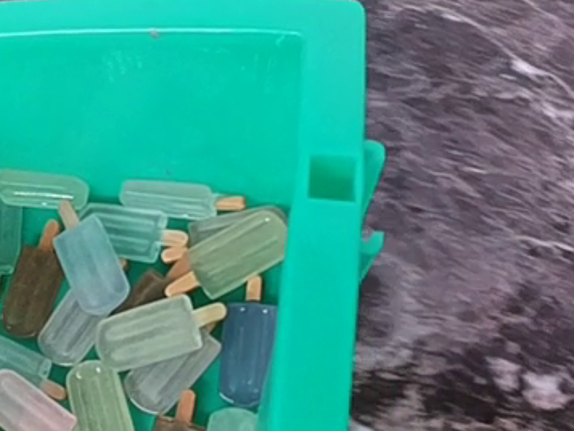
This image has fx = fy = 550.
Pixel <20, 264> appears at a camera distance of 14.2 centimeters.
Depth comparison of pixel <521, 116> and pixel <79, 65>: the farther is pixel <521, 116>.
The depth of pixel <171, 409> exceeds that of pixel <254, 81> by 3.6 centimeters.
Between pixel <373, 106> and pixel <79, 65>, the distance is 10.2 centimeters.
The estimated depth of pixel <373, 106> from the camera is 17.4 centimeters.
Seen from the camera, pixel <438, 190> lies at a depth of 16.3 centimeters.
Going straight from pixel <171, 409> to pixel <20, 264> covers 5.9 centimeters.
